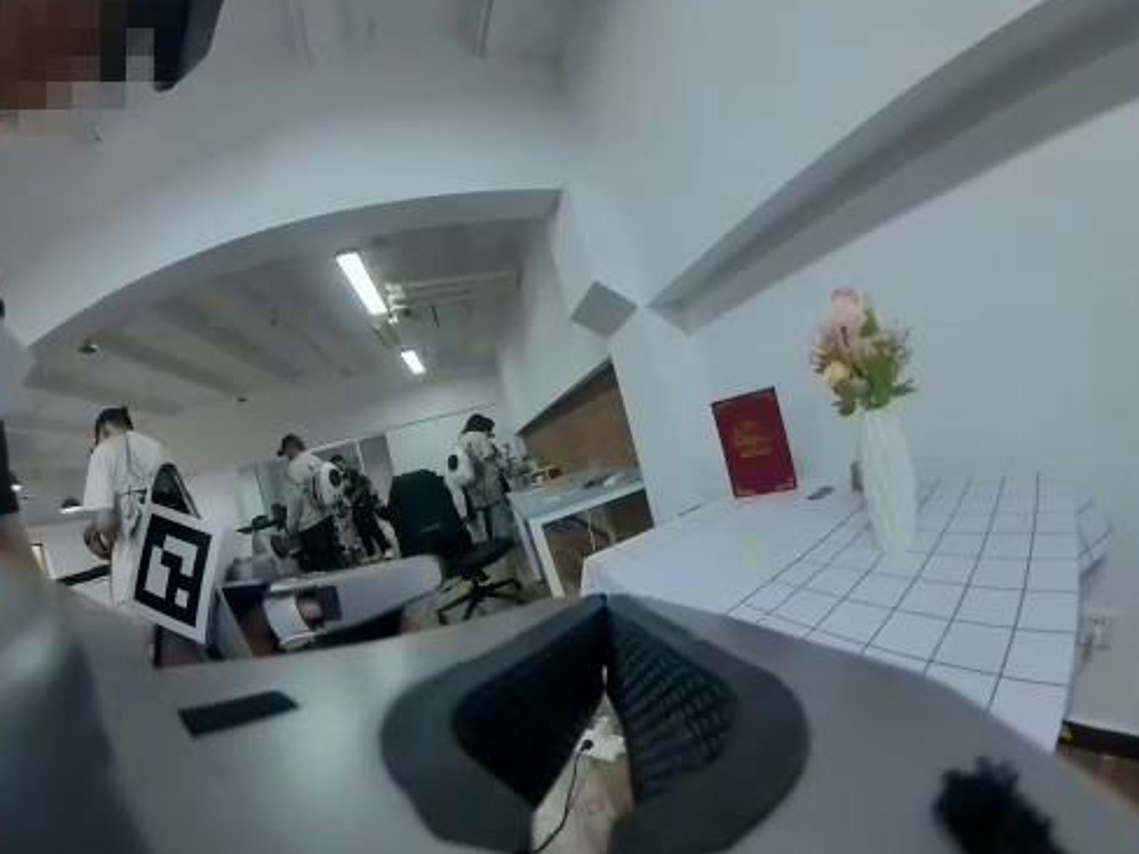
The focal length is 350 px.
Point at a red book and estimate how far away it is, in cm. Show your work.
Location: (750, 421)
Opposite edges: (725, 452), (784, 438)
Size in pixels = √((784 − 725)² + (452 − 438)²) = 61 px
True size ≈ 15.9 cm
Depth = focal length × true size ÷ size in pixels = 350 × 15.9 ÷ 61 = 91.2 cm
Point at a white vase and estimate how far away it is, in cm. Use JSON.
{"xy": [890, 484], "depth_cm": 39.9}
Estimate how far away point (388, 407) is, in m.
5.280
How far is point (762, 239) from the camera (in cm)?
96.3
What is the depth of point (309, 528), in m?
2.614
